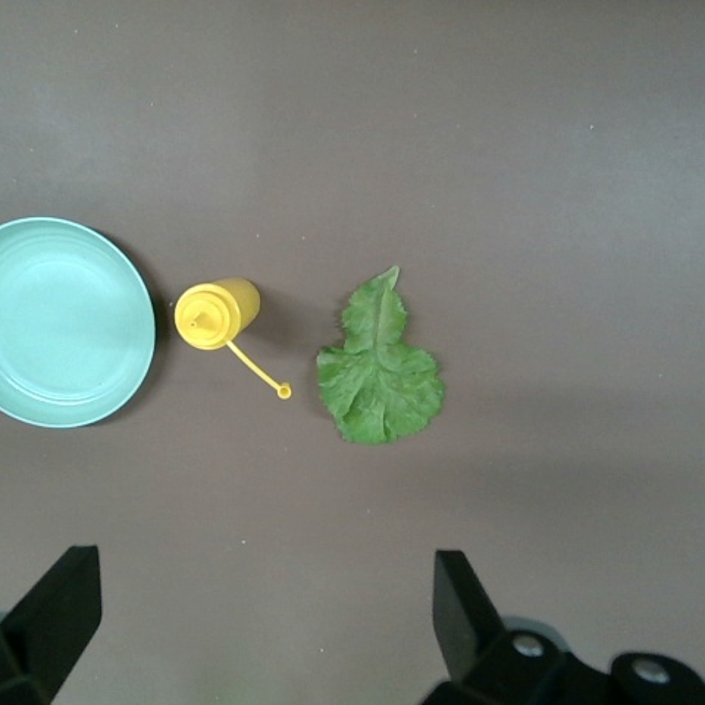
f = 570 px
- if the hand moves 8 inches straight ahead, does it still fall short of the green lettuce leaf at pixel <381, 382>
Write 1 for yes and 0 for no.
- 1
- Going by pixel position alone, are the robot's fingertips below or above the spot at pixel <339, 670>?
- In the image, the robot's fingertips are above the spot at pixel <339, 670>.
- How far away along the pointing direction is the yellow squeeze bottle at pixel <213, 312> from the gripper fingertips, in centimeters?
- I'd say 24.0 centimeters.
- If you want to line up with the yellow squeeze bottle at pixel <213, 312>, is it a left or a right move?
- Left, no doubt.
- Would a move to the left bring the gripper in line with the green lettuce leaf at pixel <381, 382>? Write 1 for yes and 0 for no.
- 0
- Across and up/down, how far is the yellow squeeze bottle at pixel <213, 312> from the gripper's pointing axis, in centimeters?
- Move 5.4 centimeters to the left and 6.2 centimeters up.
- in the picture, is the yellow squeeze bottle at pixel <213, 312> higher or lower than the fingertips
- The yellow squeeze bottle at pixel <213, 312> is higher in the picture.
